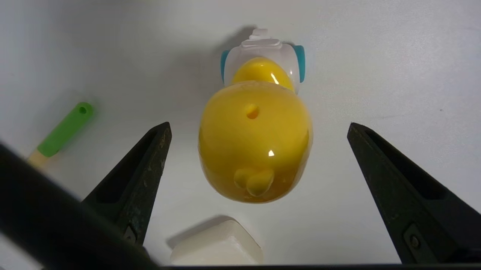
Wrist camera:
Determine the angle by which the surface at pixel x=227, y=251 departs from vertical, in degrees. 87
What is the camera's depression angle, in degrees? 65
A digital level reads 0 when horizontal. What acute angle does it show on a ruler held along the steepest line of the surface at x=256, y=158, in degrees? 20
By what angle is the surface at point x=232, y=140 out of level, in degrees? 35
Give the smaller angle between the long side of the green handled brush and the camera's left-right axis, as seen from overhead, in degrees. 38
